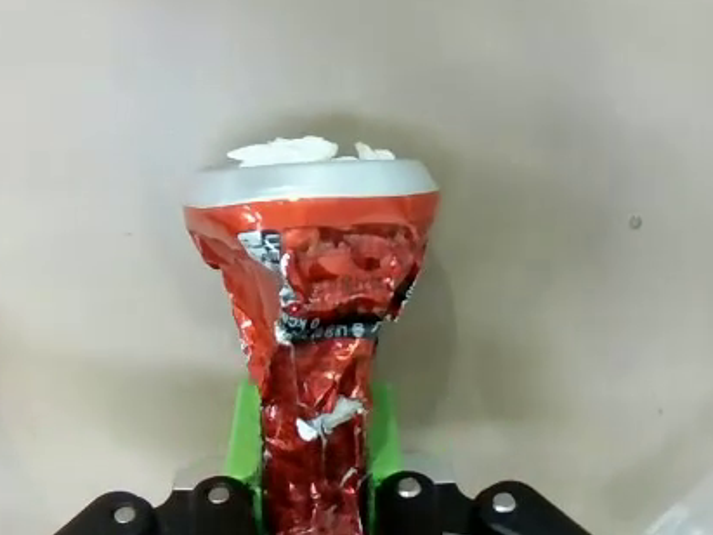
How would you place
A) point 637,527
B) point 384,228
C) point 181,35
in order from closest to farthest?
point 384,228, point 181,35, point 637,527

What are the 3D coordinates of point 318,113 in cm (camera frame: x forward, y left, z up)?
(14.9, 0.9, 3.7)

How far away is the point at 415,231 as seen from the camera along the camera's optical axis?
111 mm

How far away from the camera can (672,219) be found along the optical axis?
6.49 inches

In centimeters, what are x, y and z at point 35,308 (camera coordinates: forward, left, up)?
(15.9, 8.9, -1.2)

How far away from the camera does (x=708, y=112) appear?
0.156m

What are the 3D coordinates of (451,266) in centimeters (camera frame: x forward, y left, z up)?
(16.3, -2.5, 0.0)

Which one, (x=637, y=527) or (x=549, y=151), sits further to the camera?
(x=637, y=527)

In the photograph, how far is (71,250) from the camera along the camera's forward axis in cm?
15.5

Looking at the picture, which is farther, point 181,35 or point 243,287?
point 181,35

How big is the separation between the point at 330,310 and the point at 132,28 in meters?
0.088

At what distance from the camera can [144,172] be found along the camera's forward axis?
150mm

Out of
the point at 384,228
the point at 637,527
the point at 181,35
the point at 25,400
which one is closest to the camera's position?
the point at 384,228

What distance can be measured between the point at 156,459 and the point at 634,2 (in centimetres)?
18.6

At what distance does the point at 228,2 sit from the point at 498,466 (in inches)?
5.98

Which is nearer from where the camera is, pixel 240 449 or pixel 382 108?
pixel 240 449

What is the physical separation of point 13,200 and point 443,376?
5.00 inches

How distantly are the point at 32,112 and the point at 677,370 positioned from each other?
0.202 m

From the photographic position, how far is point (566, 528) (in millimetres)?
93

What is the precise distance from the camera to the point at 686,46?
150mm

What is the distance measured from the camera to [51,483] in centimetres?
17.6

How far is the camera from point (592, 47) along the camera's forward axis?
0.149 m

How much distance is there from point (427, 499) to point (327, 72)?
0.325 feet
